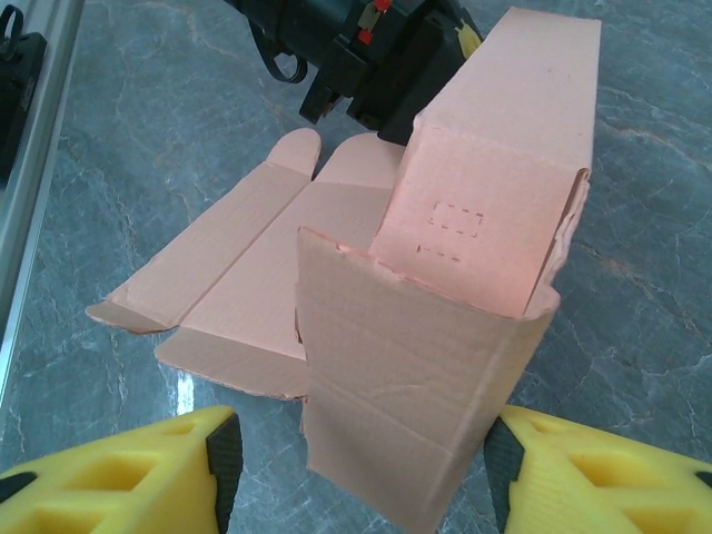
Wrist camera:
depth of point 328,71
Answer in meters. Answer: About 0.192 meters
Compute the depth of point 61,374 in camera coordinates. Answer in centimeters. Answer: About 25.2 centimeters
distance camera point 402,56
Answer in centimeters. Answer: About 20.2 centimeters
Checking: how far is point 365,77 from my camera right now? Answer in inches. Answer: About 7.7 inches
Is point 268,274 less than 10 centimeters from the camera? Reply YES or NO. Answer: NO
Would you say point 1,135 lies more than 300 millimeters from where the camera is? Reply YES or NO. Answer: YES
